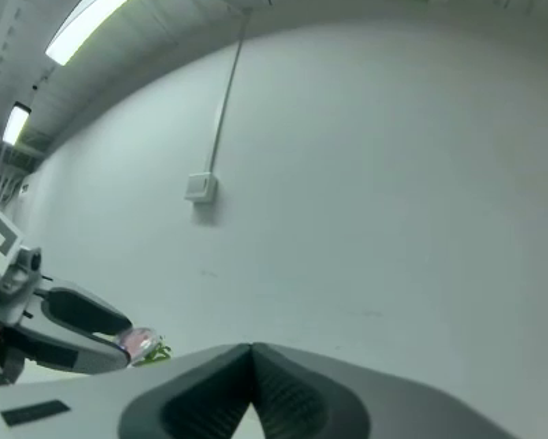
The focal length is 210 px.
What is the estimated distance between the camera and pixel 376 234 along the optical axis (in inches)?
18.48

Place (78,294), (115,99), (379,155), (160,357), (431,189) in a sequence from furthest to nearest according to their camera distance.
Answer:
(115,99)
(379,155)
(431,189)
(160,357)
(78,294)

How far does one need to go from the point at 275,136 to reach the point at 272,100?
0.541 feet

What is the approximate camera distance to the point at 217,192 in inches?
25.38

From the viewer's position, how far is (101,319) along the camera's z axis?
16.5cm

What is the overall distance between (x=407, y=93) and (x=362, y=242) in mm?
498

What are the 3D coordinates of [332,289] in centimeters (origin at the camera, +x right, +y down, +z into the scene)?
(14.0, 16.2, 46.3)

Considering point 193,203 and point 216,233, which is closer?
point 216,233

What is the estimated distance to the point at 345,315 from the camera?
0.437 metres

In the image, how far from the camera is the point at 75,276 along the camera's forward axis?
2.699 feet

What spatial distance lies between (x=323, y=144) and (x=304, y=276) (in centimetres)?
37.3

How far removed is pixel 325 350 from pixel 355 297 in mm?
143

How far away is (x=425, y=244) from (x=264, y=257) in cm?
39.8

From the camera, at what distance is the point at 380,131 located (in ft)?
1.765

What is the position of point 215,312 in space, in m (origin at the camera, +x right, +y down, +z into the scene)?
(-0.164, 0.262, 0.531)

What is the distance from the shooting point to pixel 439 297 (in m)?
0.384

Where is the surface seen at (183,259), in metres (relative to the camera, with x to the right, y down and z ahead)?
(-0.289, 0.125, 0.615)

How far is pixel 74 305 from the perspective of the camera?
15.2 centimetres

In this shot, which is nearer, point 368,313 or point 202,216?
point 368,313

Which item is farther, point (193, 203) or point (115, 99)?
point (115, 99)

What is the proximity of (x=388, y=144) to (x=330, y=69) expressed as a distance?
374 mm

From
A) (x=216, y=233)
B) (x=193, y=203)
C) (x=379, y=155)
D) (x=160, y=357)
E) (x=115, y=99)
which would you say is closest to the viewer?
(x=160, y=357)

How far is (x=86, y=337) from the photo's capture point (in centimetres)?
11.4
